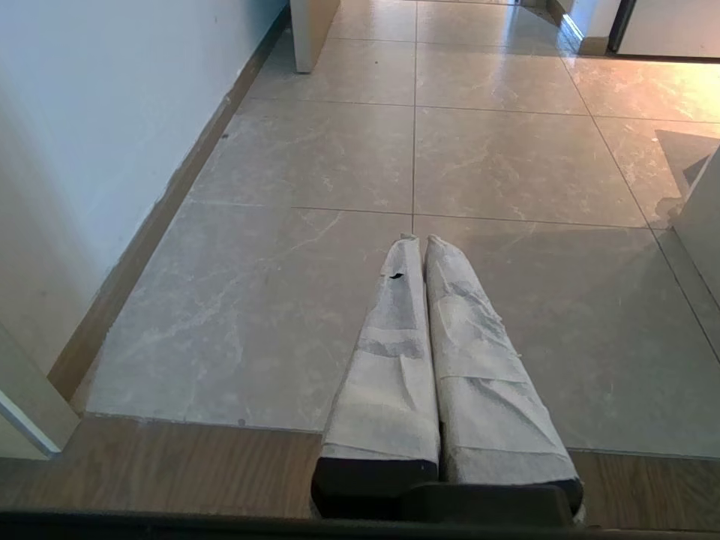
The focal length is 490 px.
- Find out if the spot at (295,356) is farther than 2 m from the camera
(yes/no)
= No
